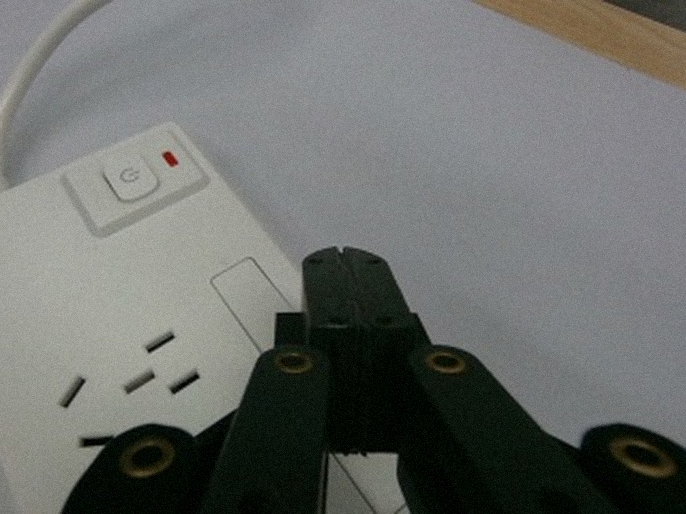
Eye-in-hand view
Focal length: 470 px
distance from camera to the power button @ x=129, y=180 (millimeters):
141
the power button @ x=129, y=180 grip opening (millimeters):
12
